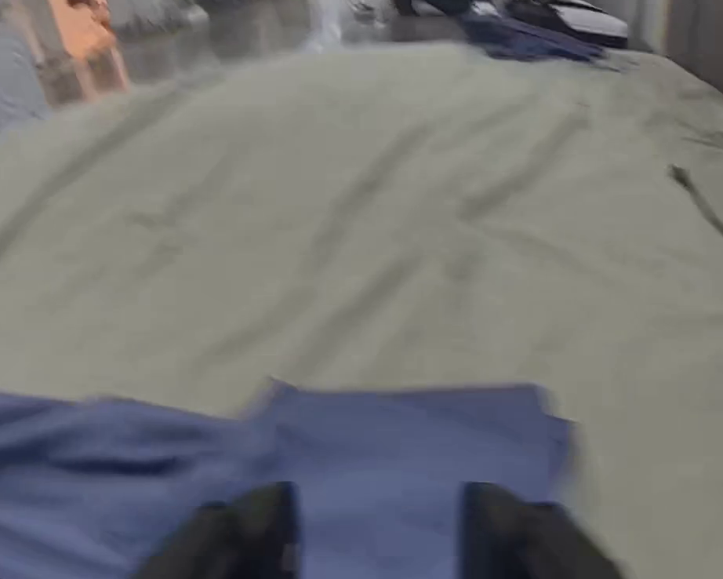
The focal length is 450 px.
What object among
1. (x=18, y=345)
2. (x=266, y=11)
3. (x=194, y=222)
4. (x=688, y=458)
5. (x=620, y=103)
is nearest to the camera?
(x=688, y=458)

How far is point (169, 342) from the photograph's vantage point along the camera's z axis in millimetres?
339

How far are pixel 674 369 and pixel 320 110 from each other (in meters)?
0.62

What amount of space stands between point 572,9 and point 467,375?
2.77 metres

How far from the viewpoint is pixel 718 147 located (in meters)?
0.52

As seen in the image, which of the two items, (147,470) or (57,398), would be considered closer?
(147,470)

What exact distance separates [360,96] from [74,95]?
4566mm

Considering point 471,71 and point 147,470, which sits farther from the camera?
point 471,71

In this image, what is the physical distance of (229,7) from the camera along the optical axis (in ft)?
18.68

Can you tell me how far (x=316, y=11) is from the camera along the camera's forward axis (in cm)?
478.3

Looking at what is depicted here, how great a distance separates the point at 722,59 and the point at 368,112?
74.0cm

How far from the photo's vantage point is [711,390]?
24.9 centimetres

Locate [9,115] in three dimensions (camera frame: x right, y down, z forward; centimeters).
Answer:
(-226.8, -113.4, 215.4)

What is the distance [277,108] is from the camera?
718mm

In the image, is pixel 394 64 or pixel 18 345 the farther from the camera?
pixel 394 64

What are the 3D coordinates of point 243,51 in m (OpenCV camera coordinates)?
(-1.075, -2.155, 3.602)

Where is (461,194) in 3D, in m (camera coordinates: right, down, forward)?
(0.104, -0.099, 0.454)

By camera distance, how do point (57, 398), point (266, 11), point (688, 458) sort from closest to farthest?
point (688, 458) → point (57, 398) → point (266, 11)

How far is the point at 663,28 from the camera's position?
0.83 m

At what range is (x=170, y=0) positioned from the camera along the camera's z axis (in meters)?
5.44

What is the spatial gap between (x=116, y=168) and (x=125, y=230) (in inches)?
8.63

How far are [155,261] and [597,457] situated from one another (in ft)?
1.37

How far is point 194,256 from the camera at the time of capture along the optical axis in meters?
0.42
